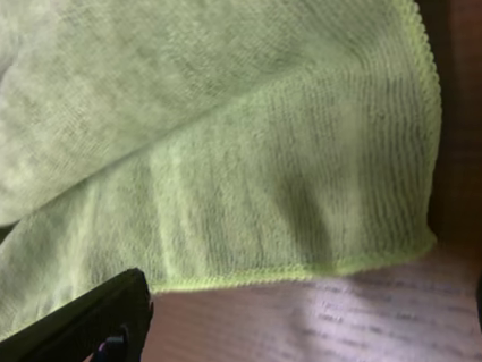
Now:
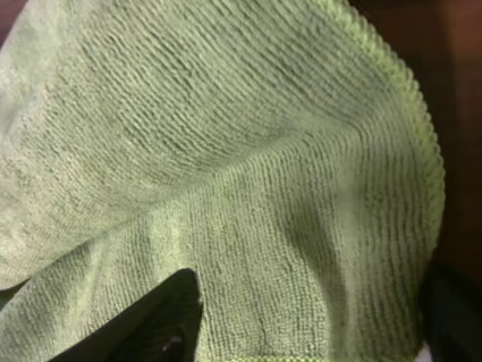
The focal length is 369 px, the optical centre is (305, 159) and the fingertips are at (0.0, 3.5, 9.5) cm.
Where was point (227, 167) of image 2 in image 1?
[232, 94]
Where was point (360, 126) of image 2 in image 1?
[361, 53]
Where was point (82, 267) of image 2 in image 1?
[81, 199]
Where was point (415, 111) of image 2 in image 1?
[414, 33]
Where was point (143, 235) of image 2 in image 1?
[144, 165]
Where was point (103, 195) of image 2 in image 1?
[113, 120]
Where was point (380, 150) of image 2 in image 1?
[381, 74]
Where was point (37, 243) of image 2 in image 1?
[45, 173]
